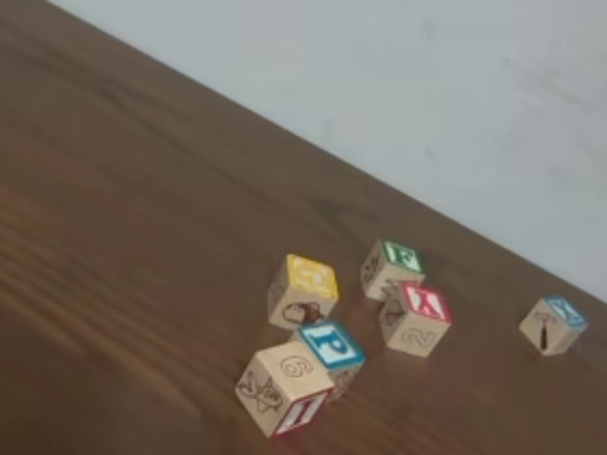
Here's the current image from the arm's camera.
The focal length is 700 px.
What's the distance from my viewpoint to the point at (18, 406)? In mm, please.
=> Around 284 millimeters
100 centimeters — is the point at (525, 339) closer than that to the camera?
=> Yes
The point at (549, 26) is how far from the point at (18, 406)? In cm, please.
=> Around 46.4 centimeters
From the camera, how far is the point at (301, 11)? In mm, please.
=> Around 583 millimeters
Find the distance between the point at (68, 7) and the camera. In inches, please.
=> Around 24.7 inches
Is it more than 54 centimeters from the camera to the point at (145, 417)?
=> No
